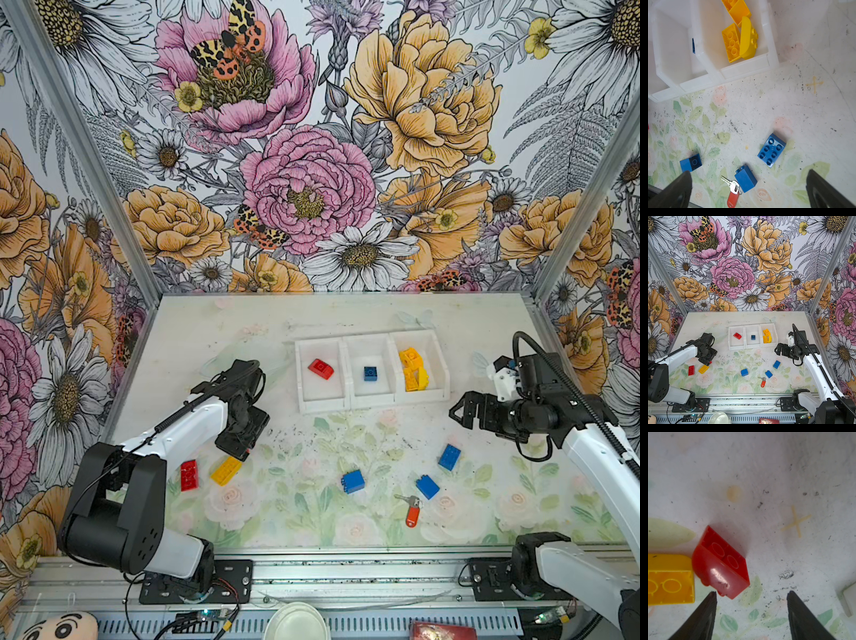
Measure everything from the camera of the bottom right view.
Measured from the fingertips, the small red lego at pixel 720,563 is 42 mm away.
